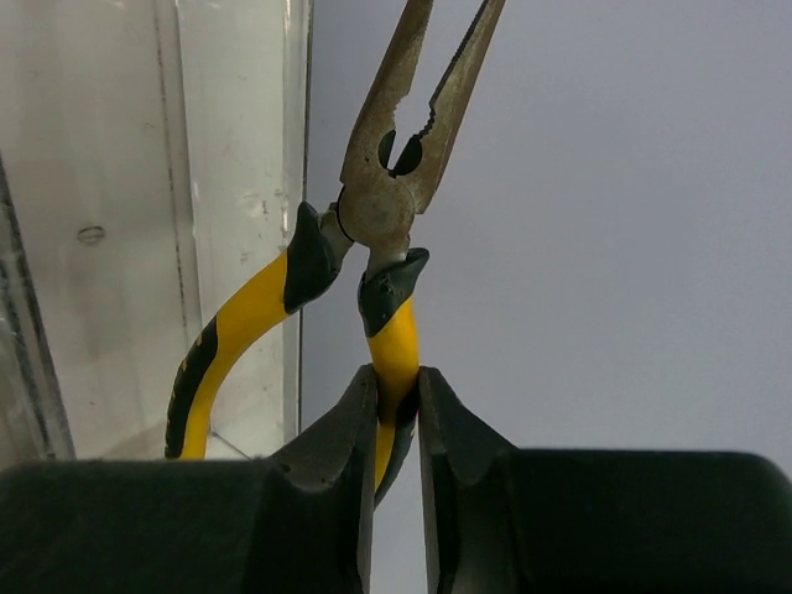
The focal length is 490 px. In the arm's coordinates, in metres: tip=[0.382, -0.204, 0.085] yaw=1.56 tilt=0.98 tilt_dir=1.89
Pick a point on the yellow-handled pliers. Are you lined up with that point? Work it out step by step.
Yellow-handled pliers: at (380, 201)
Spot straight below the gripper: (197, 282)
Gap right in the image ≈ -0.007 m (as if seen from straight overhead; perspective puts the point's pixel right of the landing spot)
Gap up in the image ≈ 0.058 m
Image right, in the arm's axes = (cos(yaw), sin(yaw)) = (cos(1.56), sin(1.56)) = (0.011, 1.000)
Image up, in the arm's axes = (-sin(yaw), cos(yaw)) = (-1.000, 0.011)
Move = gap right × image right + gap up × image up = -0.007 × (0.011, 1.000) + 0.058 × (-1.000, 0.011) = (-0.058, -0.006) m
Goal = tip + move = (0.382, -0.204) + (-0.058, -0.006) = (0.324, -0.210) m
Distance to move = √((-0.058)² + (-0.006)²) = 0.058 m
Lined up (within 0.02 m)? 0.058 ≥ 0.02, so no
